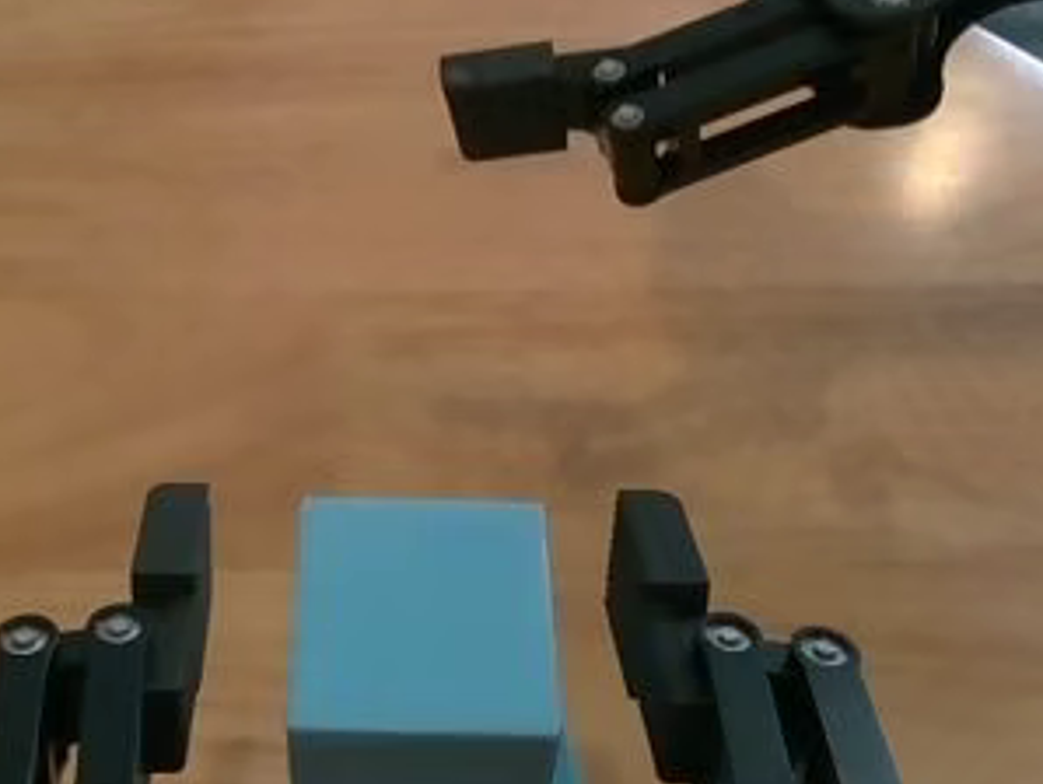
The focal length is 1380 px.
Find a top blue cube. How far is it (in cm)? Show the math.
Location: (421, 649)
Endpoints: (292, 649), (558, 649)
Span in the image = 558 - 292 = 266 px
True span ~ 2.9 cm
Depth = focal length * true span / span in the image = 1380 * 2.9 / 266 = 15.0 cm
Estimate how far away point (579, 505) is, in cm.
27.6
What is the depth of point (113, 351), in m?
0.31
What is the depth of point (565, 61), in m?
0.22
